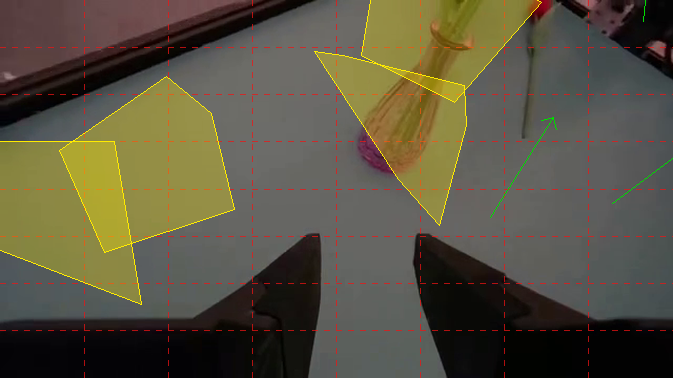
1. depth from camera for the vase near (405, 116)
About 306 mm from the camera.
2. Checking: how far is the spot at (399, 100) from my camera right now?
The spot at (399, 100) sits about 306 mm away.
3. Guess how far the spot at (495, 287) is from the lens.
Close to 70 mm.
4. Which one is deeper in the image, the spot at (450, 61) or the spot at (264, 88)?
The spot at (264, 88), by depth.
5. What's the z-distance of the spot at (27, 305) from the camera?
Around 231 mm.
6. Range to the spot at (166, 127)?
325 mm, roughly.
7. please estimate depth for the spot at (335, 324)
It's 270 mm away.
